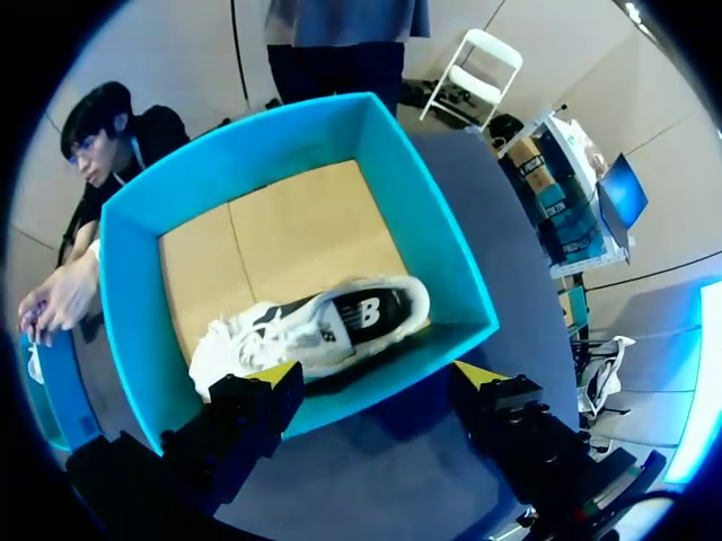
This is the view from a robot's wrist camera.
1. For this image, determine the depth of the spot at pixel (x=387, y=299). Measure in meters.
0.270
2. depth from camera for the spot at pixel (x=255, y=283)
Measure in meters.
0.288
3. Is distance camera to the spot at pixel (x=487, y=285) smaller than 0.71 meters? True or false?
True
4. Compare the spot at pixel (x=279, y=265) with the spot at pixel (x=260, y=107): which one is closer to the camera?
spot at pixel (x=279, y=265)
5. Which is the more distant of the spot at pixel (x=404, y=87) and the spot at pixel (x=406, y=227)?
spot at pixel (x=404, y=87)
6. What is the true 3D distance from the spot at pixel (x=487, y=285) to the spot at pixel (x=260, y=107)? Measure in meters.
1.595
